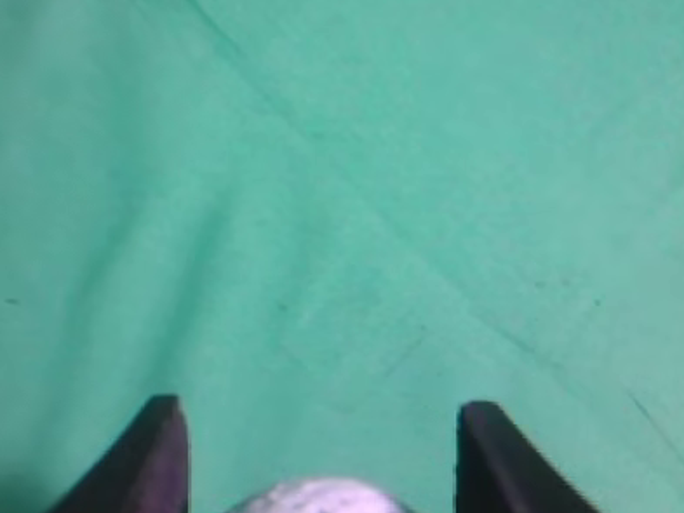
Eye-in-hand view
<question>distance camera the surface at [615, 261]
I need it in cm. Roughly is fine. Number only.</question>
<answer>26</answer>
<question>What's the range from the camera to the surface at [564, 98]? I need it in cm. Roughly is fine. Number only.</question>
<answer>29</answer>
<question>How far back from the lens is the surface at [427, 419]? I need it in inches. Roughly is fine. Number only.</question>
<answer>9</answer>
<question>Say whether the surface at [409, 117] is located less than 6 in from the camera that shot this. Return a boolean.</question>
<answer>False</answer>
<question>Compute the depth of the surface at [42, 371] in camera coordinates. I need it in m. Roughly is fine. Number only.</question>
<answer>0.24</answer>
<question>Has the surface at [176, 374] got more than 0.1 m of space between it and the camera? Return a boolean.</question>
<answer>True</answer>
